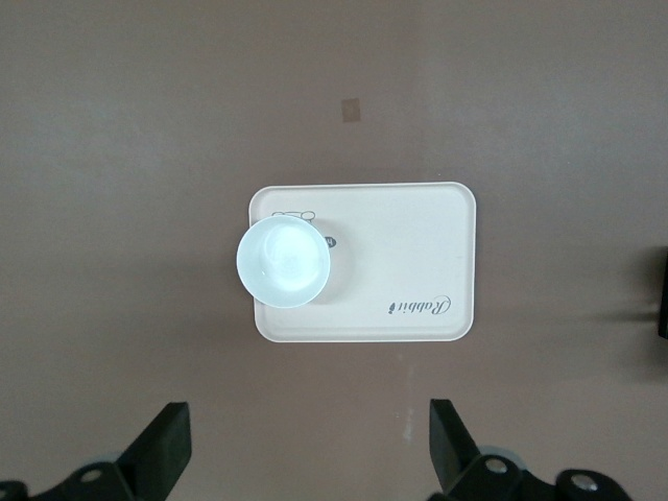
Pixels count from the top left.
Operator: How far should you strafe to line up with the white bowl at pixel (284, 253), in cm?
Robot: Left by 6.2 centimeters
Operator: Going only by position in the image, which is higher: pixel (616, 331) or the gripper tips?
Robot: Pixel (616, 331)
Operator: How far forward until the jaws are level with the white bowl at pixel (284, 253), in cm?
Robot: 38.8 centimeters
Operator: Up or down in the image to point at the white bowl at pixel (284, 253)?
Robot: Up
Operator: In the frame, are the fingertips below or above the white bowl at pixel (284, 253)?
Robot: Below
